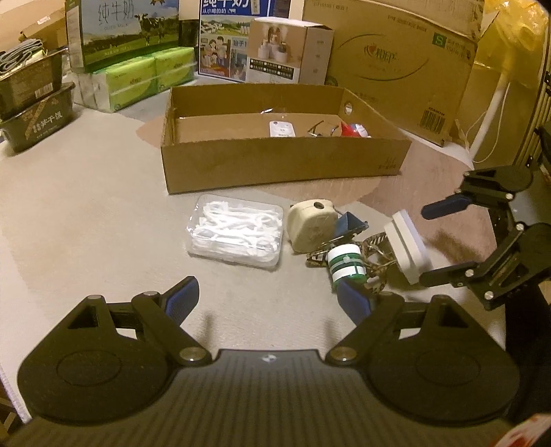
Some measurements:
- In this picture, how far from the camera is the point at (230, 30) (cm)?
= 50.9
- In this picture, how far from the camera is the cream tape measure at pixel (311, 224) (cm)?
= 22.2
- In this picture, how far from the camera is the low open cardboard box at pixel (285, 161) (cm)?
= 29.2
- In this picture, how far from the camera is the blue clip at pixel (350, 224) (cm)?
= 23.2
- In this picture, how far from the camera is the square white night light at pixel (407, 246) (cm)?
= 20.1
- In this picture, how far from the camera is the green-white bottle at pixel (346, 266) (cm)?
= 20.7
